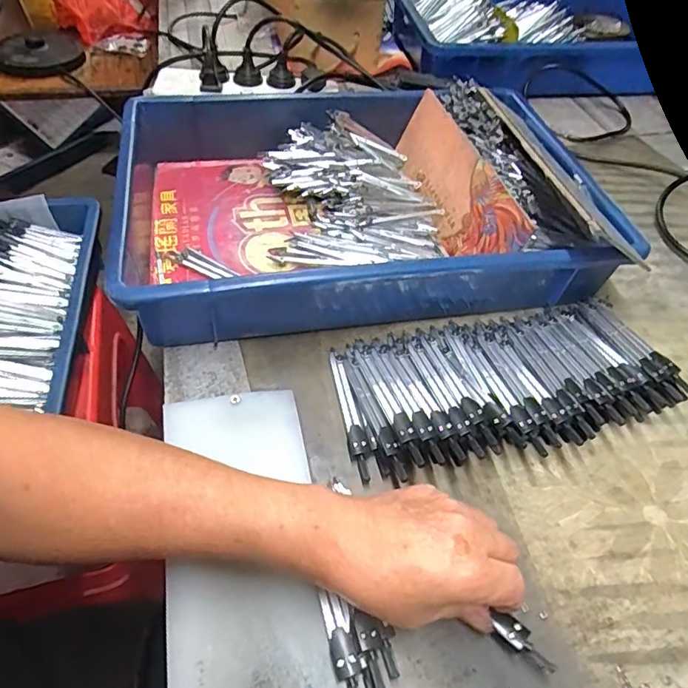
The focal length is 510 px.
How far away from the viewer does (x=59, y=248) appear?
0.63 meters

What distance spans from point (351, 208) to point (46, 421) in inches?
12.76

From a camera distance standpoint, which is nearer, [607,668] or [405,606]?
[405,606]

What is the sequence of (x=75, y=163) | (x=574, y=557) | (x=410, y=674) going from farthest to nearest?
(x=75, y=163), (x=574, y=557), (x=410, y=674)

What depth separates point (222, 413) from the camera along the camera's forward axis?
1.182 feet

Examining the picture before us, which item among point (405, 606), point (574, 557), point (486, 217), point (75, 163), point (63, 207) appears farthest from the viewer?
point (75, 163)

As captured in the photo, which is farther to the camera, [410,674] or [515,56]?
[515,56]

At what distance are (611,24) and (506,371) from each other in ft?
2.40

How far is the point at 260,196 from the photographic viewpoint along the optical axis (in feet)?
1.73

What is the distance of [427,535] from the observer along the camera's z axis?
25.6cm

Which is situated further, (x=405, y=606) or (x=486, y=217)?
(x=486, y=217)

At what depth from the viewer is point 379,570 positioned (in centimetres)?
24.9

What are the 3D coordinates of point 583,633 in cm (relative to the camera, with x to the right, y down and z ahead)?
(14.2, 17.1, 29.9)

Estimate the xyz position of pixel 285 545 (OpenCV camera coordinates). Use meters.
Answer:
(-0.029, 0.099, 0.249)

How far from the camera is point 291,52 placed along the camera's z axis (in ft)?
2.12

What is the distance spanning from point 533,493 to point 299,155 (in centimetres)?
38.6

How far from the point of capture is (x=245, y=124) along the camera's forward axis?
21.27 inches

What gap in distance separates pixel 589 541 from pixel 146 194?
492mm

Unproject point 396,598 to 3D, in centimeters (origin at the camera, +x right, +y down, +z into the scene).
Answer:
(2.6, 12.5, 24.8)

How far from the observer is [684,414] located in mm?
401

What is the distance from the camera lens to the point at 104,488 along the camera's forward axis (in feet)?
0.79

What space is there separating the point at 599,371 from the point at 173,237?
38.7cm

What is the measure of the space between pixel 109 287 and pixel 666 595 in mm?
407
